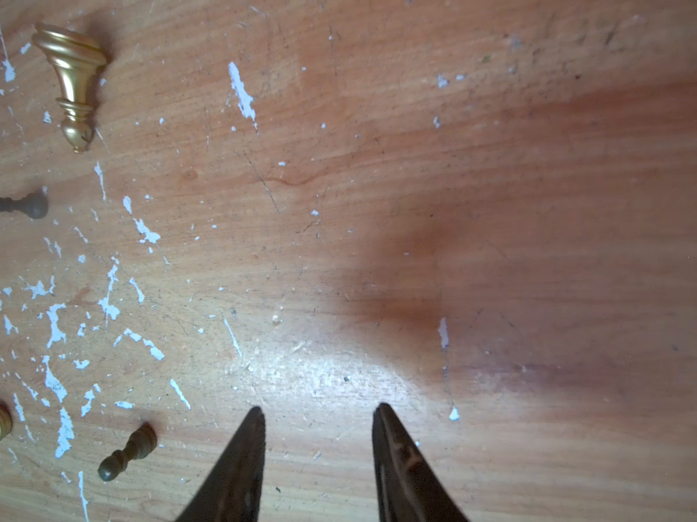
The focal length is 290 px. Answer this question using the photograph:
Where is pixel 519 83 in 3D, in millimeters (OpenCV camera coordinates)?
(63, -62, 115)

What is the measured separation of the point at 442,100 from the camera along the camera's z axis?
4.74 inches

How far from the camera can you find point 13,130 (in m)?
0.173

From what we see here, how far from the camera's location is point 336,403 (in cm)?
14.4

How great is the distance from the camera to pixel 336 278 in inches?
5.42

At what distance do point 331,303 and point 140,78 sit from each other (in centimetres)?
15.4

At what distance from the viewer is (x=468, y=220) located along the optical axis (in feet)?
0.405

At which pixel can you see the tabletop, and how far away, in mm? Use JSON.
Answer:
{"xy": [320, 370], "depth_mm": 144}

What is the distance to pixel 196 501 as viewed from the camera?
6.0 centimetres

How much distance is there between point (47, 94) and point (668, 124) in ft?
1.000

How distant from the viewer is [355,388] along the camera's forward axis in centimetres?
14.1

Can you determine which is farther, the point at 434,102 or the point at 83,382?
the point at 83,382

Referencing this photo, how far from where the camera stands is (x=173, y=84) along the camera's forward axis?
0.475ft

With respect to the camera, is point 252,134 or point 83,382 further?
point 83,382

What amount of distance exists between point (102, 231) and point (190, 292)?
70 mm

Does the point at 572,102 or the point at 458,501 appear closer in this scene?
the point at 572,102

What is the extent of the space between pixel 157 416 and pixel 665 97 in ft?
0.881

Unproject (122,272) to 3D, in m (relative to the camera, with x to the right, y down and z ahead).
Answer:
(-0.137, 0.007, 0.165)
